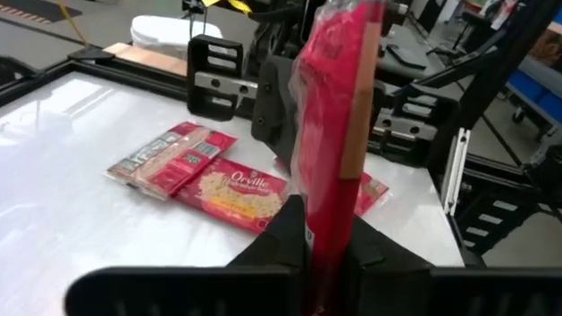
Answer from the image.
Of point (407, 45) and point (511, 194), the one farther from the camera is point (407, 45).
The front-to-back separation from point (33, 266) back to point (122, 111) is 22.1 centimeters.
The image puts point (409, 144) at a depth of 20.8 centimeters.
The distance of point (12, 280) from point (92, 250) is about 6.6 centimeters.
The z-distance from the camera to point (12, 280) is 27.2 centimeters.
